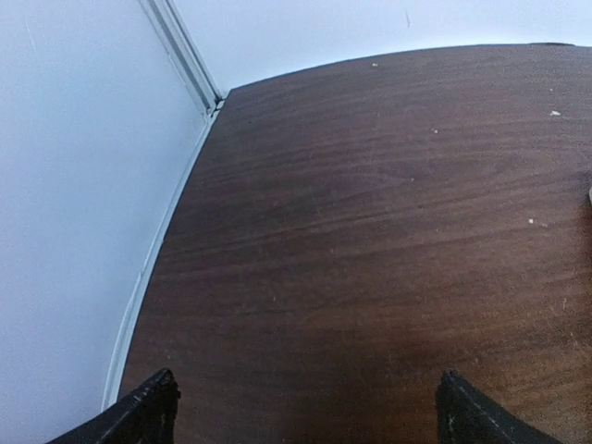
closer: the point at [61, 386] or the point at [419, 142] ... The point at [61, 386].
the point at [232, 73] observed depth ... 0.42 m.
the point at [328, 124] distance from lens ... 0.28 m.
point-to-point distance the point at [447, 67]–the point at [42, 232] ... 0.42 m.
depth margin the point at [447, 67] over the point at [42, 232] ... 0.13 m.
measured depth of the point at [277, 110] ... 0.32 m.
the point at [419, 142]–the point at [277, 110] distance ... 0.16 m.
